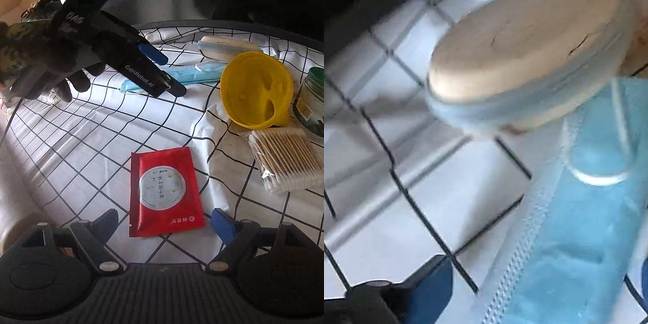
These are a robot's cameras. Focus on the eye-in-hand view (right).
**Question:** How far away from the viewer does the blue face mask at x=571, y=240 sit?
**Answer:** 151 mm

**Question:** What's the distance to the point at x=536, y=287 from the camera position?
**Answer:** 148 mm

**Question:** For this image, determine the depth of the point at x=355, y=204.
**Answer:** 197 mm

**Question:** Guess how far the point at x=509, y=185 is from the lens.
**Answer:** 179 mm

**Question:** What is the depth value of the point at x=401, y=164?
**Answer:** 200 mm

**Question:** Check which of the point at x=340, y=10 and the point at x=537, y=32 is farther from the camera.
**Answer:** the point at x=340, y=10

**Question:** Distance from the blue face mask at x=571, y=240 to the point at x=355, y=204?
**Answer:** 105 mm

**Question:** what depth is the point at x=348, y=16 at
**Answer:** 211 mm

